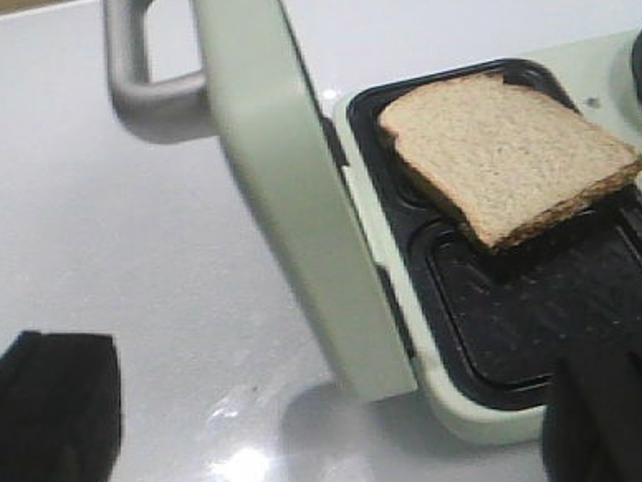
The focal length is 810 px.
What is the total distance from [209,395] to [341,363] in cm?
17.0

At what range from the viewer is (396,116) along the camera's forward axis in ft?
1.606

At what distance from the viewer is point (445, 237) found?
43.9 centimetres

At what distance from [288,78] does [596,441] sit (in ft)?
0.561

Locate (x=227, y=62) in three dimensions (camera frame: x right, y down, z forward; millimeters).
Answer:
(-30, -57, 257)

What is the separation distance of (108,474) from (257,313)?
0.390 meters

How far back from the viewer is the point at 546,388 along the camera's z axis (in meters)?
0.371

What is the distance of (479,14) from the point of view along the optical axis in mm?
677

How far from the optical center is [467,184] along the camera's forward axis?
1.446 feet

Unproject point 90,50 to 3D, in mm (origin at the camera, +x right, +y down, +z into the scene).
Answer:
(-200, -165, 704)

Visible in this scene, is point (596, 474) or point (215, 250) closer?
point (596, 474)

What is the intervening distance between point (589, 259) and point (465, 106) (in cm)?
12.7

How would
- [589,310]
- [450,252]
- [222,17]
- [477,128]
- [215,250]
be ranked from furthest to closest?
[215,250] → [477,128] → [450,252] → [589,310] → [222,17]

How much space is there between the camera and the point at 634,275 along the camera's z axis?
408mm

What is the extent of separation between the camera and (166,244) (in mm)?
542

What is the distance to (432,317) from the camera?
40.6 centimetres

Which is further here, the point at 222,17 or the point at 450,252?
the point at 450,252

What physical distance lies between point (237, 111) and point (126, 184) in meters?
0.361

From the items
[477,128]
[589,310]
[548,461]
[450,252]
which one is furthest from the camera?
[477,128]

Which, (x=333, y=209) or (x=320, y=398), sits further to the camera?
(x=320, y=398)

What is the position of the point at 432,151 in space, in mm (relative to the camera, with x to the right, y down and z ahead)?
(64, -51, 463)

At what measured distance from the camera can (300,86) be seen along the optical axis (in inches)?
9.47

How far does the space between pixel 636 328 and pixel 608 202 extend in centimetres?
8.1
